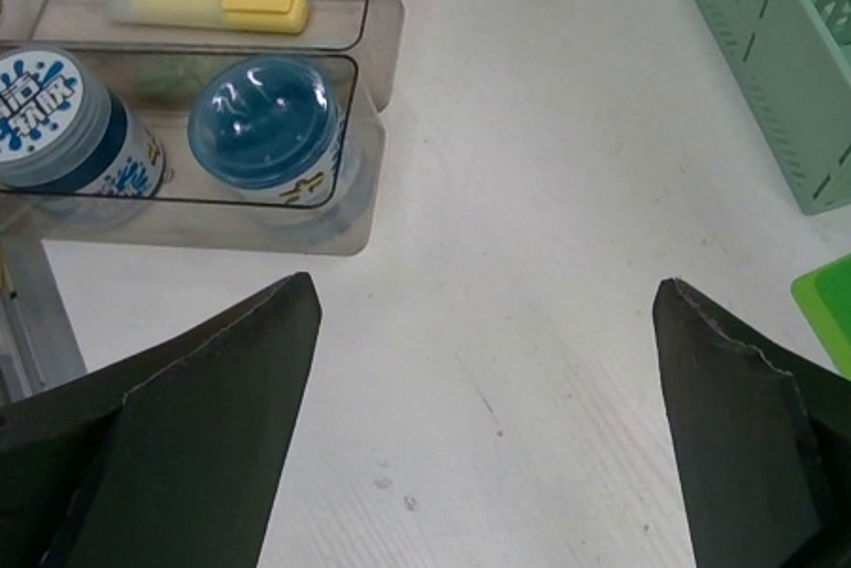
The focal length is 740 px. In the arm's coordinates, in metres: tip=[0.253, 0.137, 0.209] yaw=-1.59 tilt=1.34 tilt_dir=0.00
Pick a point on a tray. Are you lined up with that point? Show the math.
Tray: pixel (367, 72)
Going straight down, the gripper lands at: (521, 443)
Gap right in the picture ≈ -0.074 m
Gap up in the picture ≈ 0.165 m
Picture right, in the arm's axes = (cos(yaw), sin(yaw)) = (cos(-1.59), sin(-1.59)) = (-0.019, -1.000)
Picture up, in the arm's axes = (-sin(yaw), cos(yaw)) = (1.000, -0.019)
Move = gap right × picture right + gap up × picture up = -0.074 × (-0.019, -1.000) + 0.165 × (1.000, -0.019) = (0.166, 0.071) m
Goal = tip + move = (0.253, 0.137) + (0.166, 0.071) = (0.419, 0.208) m
Length of the move = √(0.166² + 0.071²) = 0.181 m
Lined up (within 0.02 m)? 0.181 ≥ 0.02, so no
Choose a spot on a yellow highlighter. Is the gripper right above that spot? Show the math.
Yellow highlighter: pixel (216, 8)
Going straight down, the gripper lands at: (521, 443)
Gap right in the picture ≈ -0.172 m
Gap up in the picture ≈ 0.231 m
Picture right, in the arm's axes = (cos(yaw), sin(yaw)) = (cos(-1.59), sin(-1.59)) = (-0.019, -1.000)
Picture up, in the arm's axes = (-sin(yaw), cos(yaw)) = (1.000, -0.019)
Move = gap right × picture right + gap up × picture up = -0.172 × (-0.019, -1.000) + 0.231 × (1.000, -0.019) = (0.234, 0.168) m
Goal = tip + move = (0.253, 0.137) + (0.234, 0.168) = (0.487, 0.305) m
Length of the move = √(0.234² + 0.168²) = 0.288 m
Lined up (within 0.02 m)? 0.288 ≥ 0.02, so no
